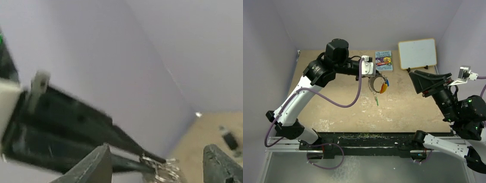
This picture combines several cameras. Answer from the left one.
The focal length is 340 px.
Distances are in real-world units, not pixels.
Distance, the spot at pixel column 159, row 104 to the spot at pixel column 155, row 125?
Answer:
7.1 cm
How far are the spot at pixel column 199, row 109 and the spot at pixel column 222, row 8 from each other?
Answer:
43.7 cm
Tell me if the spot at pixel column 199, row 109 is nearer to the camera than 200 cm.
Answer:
yes
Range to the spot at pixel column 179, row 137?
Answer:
114.7 cm
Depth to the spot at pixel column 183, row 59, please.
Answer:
108.5 cm
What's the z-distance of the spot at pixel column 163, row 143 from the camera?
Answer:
113.3 cm
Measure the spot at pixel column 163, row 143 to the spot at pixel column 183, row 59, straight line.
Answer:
28.7 cm
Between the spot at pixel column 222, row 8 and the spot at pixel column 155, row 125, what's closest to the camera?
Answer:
the spot at pixel column 222, row 8
